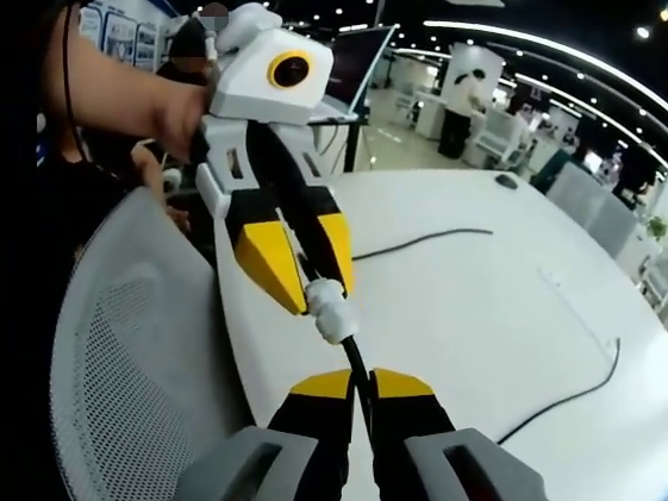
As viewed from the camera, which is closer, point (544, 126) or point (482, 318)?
point (482, 318)

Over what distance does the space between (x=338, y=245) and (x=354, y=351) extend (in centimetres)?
5.6

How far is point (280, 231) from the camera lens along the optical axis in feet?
0.391

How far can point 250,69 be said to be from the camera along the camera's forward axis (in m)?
0.108

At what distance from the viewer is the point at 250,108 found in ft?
0.434

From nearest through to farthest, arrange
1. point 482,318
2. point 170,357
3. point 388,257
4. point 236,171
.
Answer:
point 236,171
point 170,357
point 482,318
point 388,257

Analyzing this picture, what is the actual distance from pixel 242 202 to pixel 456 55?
6150 mm

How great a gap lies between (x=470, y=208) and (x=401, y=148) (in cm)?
302.6

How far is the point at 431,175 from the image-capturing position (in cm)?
69.9

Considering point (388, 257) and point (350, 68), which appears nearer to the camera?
point (388, 257)

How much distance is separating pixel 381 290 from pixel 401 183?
37.1cm

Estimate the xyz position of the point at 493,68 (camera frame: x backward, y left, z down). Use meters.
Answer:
(-3.467, -3.281, -3.890)

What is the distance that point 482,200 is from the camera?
0.627 metres

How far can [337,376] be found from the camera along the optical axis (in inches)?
3.86

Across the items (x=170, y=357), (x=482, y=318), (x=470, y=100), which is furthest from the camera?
(x=470, y=100)

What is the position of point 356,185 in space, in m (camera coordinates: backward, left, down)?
(-0.584, -0.053, -0.156)

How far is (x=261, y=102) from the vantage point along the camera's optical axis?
0.132 metres

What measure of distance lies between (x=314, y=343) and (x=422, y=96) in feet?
14.714

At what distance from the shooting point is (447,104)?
9.554 feet

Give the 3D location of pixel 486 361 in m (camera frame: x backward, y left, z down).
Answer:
(-0.270, -0.202, 0.151)

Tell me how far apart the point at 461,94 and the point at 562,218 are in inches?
115.19

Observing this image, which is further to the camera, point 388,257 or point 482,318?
point 388,257

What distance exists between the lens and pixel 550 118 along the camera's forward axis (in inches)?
127.02
